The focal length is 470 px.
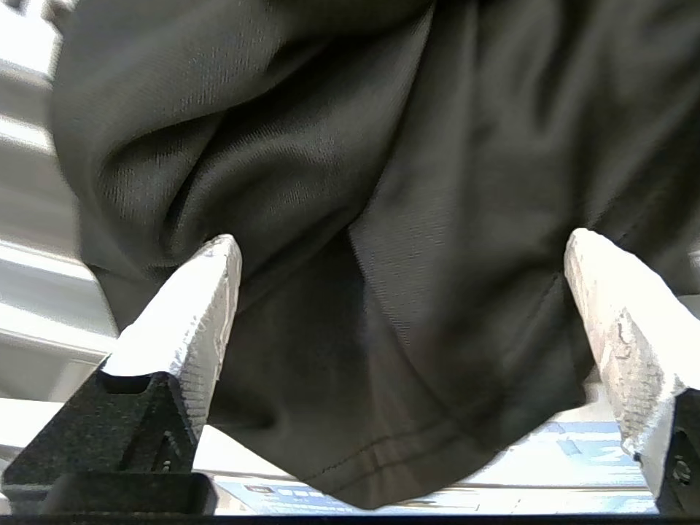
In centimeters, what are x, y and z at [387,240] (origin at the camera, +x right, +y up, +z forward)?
(0.9, 0.5, 11.0)

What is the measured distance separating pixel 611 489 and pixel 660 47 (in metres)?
0.223

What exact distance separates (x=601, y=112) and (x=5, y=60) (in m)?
0.146

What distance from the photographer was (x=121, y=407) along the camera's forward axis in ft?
0.236

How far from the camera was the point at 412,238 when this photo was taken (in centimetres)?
10.8

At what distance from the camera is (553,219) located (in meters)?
0.111

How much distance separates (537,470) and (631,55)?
0.187 m

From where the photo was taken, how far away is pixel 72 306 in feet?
0.563

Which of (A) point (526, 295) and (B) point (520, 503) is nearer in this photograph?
(A) point (526, 295)

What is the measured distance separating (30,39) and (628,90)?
147 mm

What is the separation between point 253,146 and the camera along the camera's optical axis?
4.09 inches

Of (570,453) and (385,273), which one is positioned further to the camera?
(570,453)

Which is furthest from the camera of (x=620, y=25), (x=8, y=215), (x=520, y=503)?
(x=520, y=503)

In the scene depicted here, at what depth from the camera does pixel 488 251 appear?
11.0cm

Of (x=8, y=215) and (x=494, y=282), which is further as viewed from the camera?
(x=8, y=215)

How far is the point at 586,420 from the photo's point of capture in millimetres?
173

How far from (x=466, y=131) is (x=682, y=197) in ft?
0.186

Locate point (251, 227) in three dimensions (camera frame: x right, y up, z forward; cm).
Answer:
(-2.3, 0.8, 11.0)

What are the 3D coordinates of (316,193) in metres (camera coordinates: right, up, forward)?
(-0.007, 0.015, 0.103)

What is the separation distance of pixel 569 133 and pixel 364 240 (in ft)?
0.170

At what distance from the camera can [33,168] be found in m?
0.144

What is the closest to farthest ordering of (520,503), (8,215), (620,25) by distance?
(620,25)
(8,215)
(520,503)

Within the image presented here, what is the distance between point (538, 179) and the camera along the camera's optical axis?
10.6 centimetres
